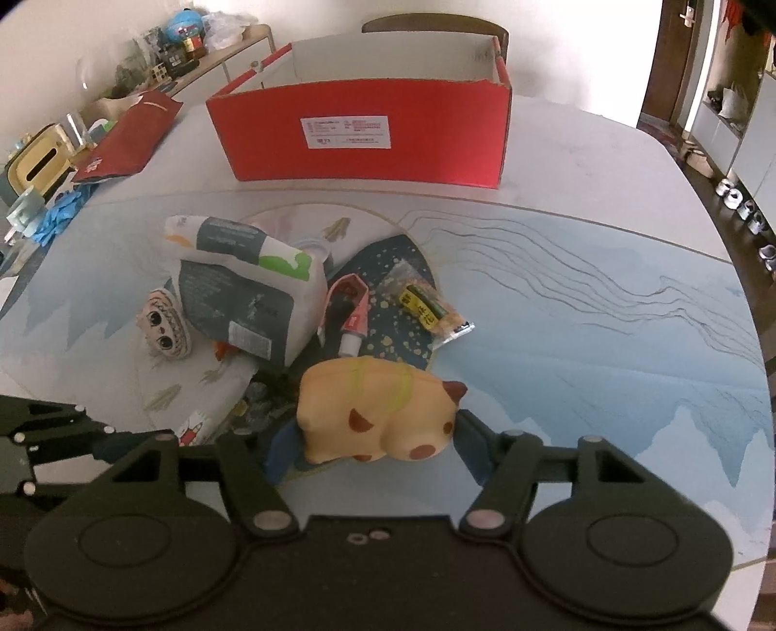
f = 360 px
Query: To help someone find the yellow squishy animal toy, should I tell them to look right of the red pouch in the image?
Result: yes
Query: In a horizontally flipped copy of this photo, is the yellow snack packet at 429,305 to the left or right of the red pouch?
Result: left
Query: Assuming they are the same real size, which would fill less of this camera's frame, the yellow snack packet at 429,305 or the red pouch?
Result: the red pouch
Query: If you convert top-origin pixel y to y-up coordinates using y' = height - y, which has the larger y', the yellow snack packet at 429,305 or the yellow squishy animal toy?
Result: the yellow snack packet
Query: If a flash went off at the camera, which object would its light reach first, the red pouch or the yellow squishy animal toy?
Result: the yellow squishy animal toy
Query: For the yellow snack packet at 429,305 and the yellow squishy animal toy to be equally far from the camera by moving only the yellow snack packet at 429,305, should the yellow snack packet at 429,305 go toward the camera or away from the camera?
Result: toward the camera
